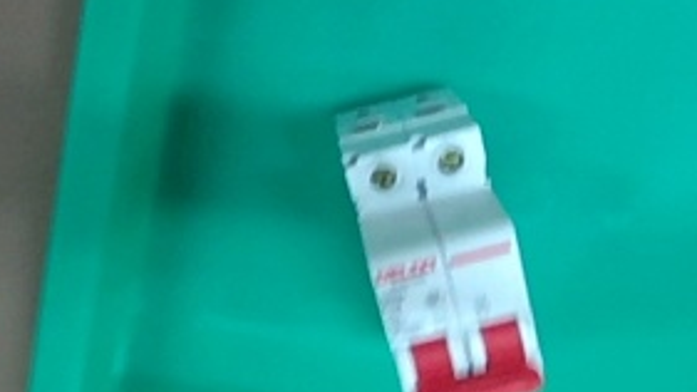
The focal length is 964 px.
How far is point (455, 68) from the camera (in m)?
0.280
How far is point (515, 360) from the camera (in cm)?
23.2
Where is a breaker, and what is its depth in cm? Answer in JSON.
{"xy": [434, 281], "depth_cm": 22.8}
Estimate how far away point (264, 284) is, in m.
0.299
